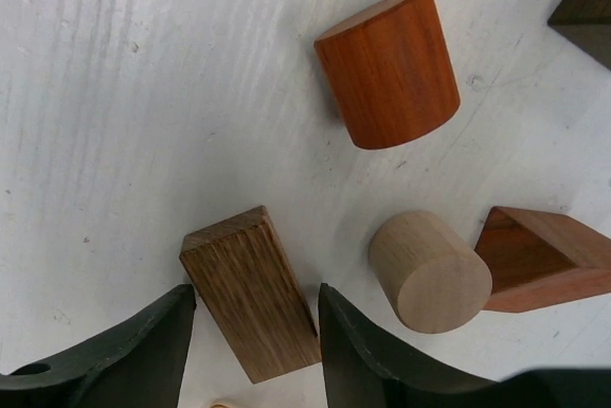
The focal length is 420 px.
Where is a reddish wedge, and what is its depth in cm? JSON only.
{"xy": [542, 256], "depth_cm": 11.8}
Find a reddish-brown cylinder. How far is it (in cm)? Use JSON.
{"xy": [389, 66], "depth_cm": 9.3}
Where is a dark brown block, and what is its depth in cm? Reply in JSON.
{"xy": [251, 304], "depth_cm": 13.6}
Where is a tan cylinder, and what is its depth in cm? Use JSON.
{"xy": [429, 270], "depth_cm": 11.8}
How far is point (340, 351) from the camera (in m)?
0.099
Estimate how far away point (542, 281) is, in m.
0.118
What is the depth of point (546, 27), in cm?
11.7
